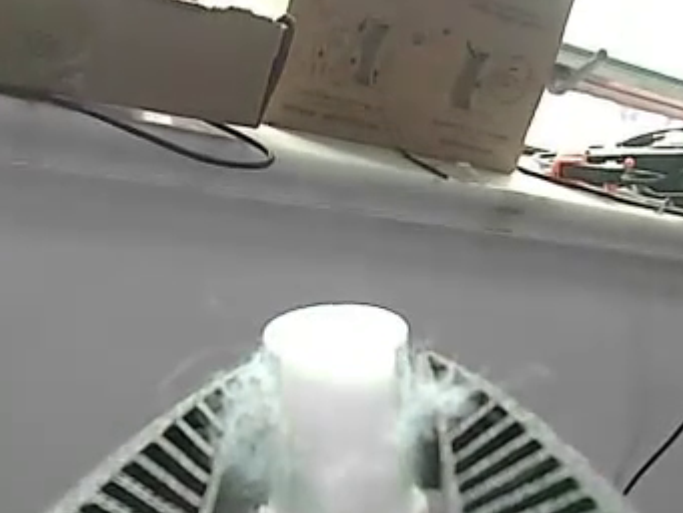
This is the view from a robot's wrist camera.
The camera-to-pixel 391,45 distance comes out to fifty-three centimetres.
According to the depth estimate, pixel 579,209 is fifty-nine centimetres from the camera.
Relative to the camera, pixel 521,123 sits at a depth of fifty-nine centimetres.
